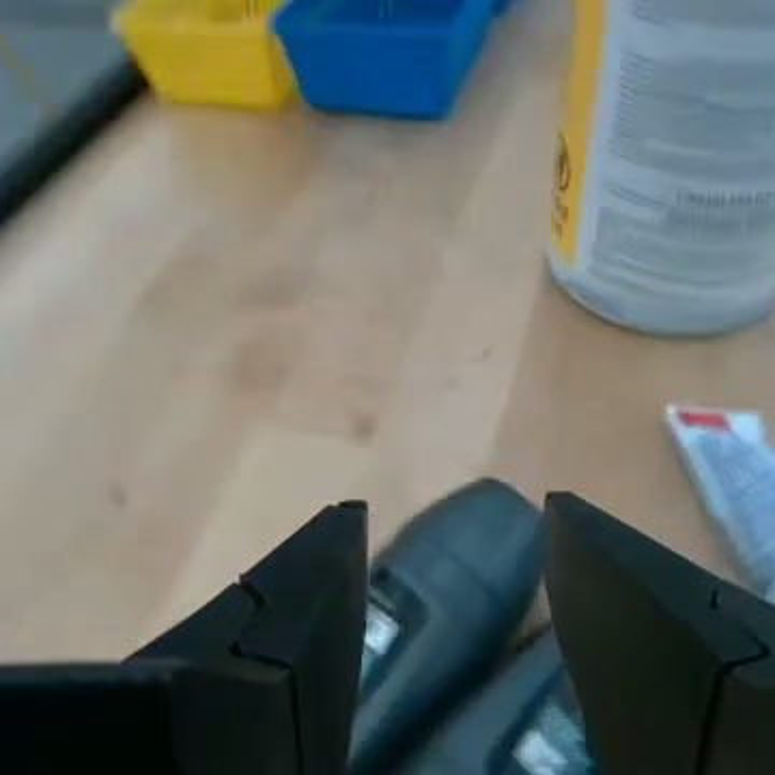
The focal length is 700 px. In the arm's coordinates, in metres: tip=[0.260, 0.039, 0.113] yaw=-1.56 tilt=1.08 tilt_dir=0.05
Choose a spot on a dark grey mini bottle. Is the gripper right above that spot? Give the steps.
Dark grey mini bottle: pixel (444, 580)
Spot straight below the gripper: (448, 703)
Offset right in the picture ≈ 0.000 m
Offset up in the picture ≈ 0.029 m
Picture right, in the arm's axes = (cos(yaw), sin(yaw)) = (cos(-1.56), sin(-1.56)) = (0.011, -1.000)
Picture up, in the arm's axes = (-sin(yaw), cos(yaw)) = (1.000, 0.011)
Move = offset right · picture right + offset up · picture up = 0.000 · (0.011, -1.000) + 0.029 · (1.000, 0.011) = (0.029, 0.000) m
New position = tip + move = (0.260, 0.039) + (0.029, 0.000) = (0.289, 0.039) m
Distance to move = √(0.029² + 0.000²) = 0.029 m
Lined up (within 0.02 m)? 0.029 ≥ 0.02, so no
